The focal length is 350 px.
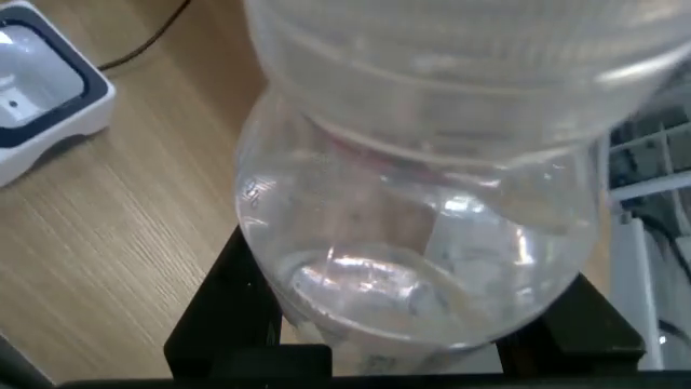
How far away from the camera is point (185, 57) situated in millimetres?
346

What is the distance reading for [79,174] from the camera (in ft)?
0.889

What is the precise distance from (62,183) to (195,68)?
159 millimetres

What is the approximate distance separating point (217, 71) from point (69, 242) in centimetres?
20.5

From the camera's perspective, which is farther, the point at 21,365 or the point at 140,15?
the point at 140,15

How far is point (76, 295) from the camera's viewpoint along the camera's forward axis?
0.825 ft

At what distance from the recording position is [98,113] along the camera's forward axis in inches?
10.99

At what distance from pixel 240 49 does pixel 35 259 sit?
0.879ft

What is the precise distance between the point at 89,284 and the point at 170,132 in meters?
0.141

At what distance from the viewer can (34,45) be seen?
26.3 cm

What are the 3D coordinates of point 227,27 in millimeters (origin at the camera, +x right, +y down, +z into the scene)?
(-128, -181, 382)

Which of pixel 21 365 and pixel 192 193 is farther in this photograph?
pixel 192 193

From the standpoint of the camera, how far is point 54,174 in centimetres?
26.1

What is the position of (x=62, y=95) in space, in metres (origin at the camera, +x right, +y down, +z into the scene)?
(-0.213, -0.074, 0.264)

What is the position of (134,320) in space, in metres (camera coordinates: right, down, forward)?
(-0.161, 0.097, 0.269)

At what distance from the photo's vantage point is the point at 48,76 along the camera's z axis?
262 millimetres

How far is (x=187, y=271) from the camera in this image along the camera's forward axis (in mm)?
301

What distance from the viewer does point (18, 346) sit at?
8.97 inches

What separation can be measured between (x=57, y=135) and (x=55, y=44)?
2.89 inches

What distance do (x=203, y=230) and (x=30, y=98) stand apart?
0.512ft
